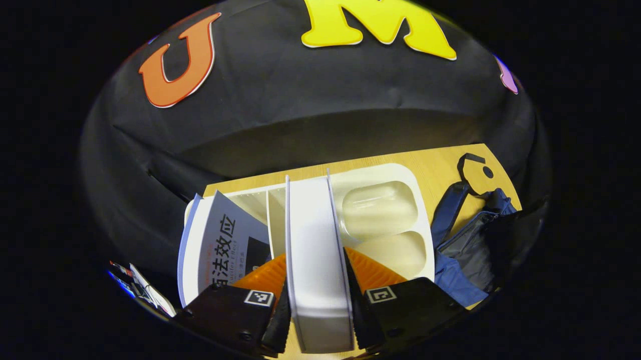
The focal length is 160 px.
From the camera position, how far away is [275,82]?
241mm

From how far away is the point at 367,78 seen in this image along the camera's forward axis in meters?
0.241

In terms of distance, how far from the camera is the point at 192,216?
0.104 meters

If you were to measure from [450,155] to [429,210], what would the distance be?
0.259m

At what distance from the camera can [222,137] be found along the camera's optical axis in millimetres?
329

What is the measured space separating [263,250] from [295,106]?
0.979ft

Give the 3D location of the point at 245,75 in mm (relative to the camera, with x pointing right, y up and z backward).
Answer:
(-145, 236, -216)

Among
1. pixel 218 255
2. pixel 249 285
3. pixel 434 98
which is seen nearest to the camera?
pixel 249 285

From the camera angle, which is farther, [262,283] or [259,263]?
[259,263]

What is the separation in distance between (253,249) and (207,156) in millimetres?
383

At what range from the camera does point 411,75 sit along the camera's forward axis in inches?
8.88

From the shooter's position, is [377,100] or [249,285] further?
[377,100]

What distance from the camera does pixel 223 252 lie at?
103mm

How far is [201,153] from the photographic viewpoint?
35.9 centimetres

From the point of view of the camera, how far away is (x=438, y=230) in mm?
249

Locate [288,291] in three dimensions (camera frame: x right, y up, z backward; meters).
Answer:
(-0.020, -0.079, -0.076)

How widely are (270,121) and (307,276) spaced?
13.09 inches

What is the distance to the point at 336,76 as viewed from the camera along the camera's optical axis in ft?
0.788

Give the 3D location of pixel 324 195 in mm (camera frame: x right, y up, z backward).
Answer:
(4, -13, -141)

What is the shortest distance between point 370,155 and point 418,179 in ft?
0.512

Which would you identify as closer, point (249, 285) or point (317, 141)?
point (249, 285)

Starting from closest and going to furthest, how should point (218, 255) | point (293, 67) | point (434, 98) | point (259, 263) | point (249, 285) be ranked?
point (249, 285), point (218, 255), point (259, 263), point (293, 67), point (434, 98)

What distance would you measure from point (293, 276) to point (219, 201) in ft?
0.304
